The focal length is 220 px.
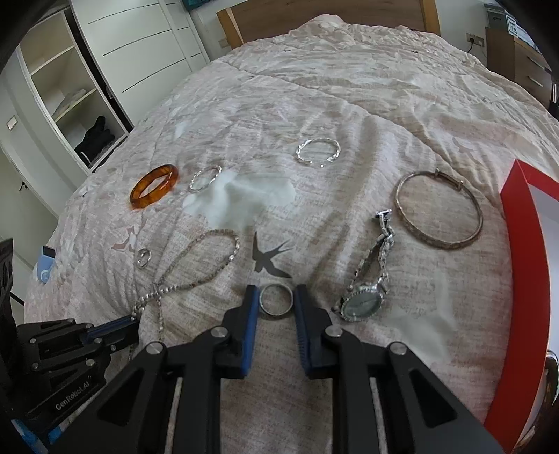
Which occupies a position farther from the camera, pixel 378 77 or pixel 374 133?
pixel 378 77

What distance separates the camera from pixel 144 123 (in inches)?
24.21

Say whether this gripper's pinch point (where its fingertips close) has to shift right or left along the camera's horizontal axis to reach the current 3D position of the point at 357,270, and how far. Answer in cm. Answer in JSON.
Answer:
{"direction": "right", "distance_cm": 4.1}

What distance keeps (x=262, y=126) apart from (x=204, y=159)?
0.078 meters

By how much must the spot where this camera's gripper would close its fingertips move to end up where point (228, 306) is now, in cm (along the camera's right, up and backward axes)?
(-2.8, -0.4, 1.4)

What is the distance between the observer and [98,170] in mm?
498

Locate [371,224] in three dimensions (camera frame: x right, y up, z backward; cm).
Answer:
(5.6, 0.6, -11.9)

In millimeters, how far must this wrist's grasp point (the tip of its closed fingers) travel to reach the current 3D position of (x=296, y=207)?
58

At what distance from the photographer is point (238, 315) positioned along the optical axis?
91 mm

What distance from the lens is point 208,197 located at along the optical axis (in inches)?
6.98

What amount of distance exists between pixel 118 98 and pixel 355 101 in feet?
4.045

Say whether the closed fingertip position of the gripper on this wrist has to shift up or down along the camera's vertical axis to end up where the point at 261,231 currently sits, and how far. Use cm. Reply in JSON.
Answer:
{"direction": "up", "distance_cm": 3.9}

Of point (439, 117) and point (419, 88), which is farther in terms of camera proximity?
point (419, 88)

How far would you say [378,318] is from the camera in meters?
0.091

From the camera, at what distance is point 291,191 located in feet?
0.495

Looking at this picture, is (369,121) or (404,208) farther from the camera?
(369,121)

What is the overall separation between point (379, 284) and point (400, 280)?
0.013 meters

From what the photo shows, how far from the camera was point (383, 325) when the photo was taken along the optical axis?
3.45 inches

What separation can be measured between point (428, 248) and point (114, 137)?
1.479 meters

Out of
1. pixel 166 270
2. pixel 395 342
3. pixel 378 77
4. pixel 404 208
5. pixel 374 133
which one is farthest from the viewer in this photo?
pixel 378 77

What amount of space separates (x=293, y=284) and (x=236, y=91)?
42.9cm

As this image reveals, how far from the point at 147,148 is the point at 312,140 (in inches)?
14.14

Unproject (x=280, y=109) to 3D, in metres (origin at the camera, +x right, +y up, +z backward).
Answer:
(0.005, 0.163, -0.245)

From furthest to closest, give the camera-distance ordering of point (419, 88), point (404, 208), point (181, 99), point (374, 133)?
1. point (181, 99)
2. point (419, 88)
3. point (374, 133)
4. point (404, 208)

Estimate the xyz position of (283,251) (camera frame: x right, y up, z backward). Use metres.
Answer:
(0.004, -0.009, -0.124)

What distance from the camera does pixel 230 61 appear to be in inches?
30.45

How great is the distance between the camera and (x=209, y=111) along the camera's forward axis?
335 millimetres
